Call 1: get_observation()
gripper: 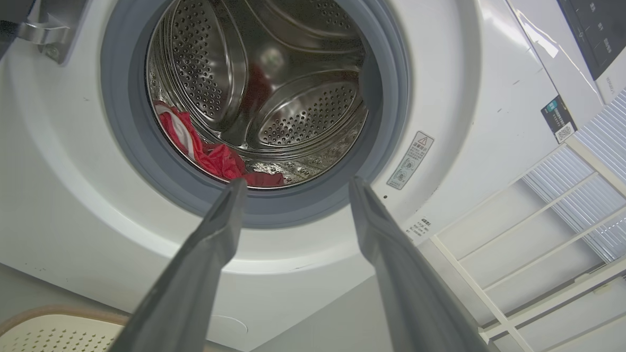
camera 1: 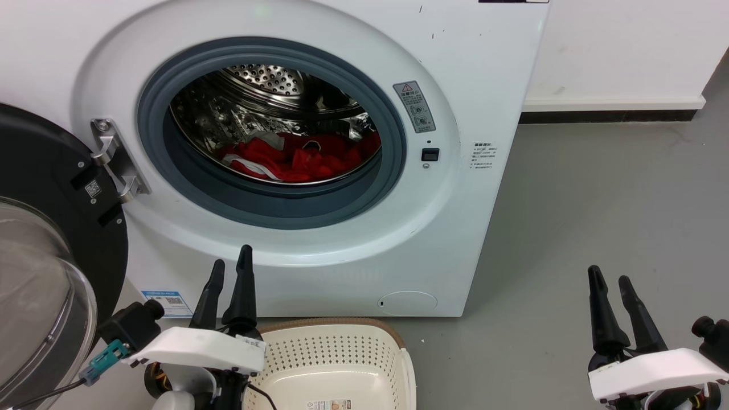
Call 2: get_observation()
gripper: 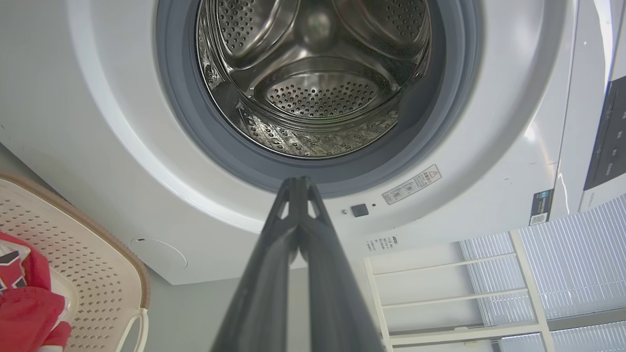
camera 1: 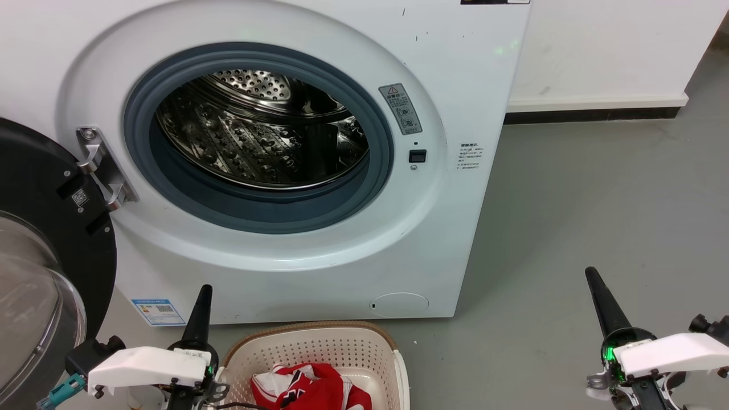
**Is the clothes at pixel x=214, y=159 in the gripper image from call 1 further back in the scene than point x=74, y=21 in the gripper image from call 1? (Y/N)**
Y

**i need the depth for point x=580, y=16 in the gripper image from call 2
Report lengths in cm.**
Approx. 21.9cm

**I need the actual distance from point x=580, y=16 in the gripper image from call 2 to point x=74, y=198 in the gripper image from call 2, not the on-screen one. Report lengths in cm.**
Approx. 67.8cm

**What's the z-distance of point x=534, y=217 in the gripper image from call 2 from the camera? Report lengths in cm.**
Approx. 36.8cm

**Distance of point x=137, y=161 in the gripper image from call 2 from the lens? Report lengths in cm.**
Approx. 34.0cm

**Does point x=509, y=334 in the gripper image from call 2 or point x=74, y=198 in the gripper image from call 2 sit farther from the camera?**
Point x=509, y=334 in the gripper image from call 2

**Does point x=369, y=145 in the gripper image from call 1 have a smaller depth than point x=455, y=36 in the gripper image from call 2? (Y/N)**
N

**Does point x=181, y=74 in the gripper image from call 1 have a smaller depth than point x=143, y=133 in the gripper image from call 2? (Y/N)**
N

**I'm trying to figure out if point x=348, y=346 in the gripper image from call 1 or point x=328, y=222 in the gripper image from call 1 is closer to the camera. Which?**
Point x=328, y=222 in the gripper image from call 1

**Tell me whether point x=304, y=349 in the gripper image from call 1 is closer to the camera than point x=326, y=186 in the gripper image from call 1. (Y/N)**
N

